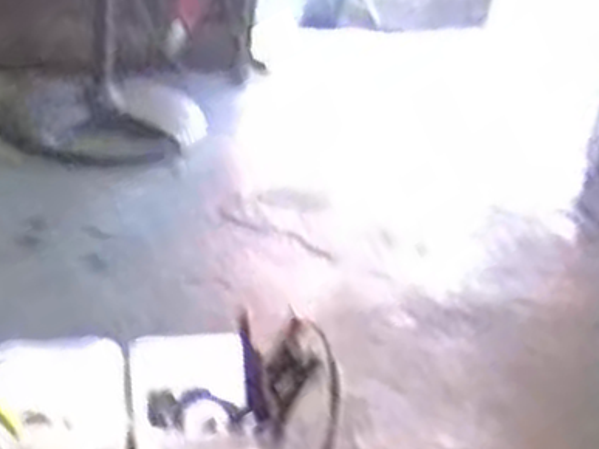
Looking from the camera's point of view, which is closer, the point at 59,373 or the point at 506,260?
the point at 59,373

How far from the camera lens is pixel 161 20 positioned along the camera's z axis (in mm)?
2575

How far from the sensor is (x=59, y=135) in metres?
2.523

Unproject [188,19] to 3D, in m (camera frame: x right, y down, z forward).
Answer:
(-0.236, -0.434, 2.634)

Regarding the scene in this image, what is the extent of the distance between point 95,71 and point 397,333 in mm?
936

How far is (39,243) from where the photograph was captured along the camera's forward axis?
1.987m

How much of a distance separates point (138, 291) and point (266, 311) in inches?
8.89

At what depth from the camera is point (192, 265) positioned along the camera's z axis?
2315mm

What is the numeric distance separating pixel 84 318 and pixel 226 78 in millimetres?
930

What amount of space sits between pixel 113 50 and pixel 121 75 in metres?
0.052

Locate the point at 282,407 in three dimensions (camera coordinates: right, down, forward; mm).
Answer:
(-11, 117, 796)

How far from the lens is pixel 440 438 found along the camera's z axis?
70.36 inches

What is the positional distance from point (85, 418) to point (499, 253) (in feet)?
4.891

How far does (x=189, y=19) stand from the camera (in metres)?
2.639

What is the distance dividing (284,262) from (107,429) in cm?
147.8

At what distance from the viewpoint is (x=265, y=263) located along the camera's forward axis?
7.454ft

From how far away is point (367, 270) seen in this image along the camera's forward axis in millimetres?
2232

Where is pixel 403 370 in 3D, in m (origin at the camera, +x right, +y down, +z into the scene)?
(0.160, 0.228, 1.962)

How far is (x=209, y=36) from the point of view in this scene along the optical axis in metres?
2.687
